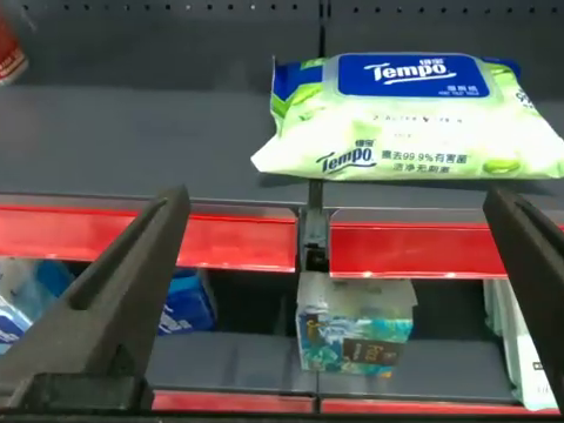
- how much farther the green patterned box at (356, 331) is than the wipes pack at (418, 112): 22.2 cm
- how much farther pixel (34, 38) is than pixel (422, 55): 16.7 cm
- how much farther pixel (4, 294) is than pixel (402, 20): 6.5 cm
